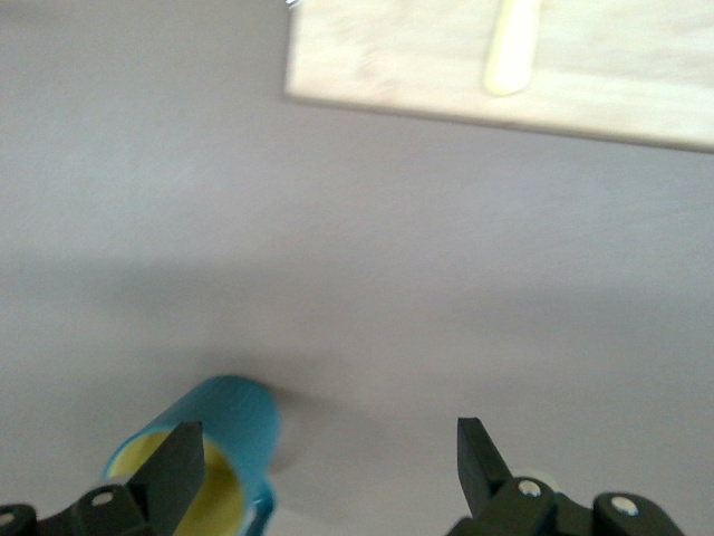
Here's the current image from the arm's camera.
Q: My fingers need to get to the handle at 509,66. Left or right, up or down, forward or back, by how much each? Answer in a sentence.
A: Measured from the fingertips in the gripper frame, the handle at 509,66 lies 11.1cm right, 17.9cm up and 14.2cm forward.
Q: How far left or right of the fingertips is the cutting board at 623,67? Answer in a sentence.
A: Laterally, the cutting board at 623,67 lies away from the gripper tips by 19.2cm right.
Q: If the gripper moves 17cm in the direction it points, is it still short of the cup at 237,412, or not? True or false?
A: false
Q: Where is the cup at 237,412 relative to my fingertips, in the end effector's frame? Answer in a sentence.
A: Measured from the fingertips in the gripper's own frame, the cup at 237,412 lies 6.8cm left, 4.6cm down and 11.2cm forward.
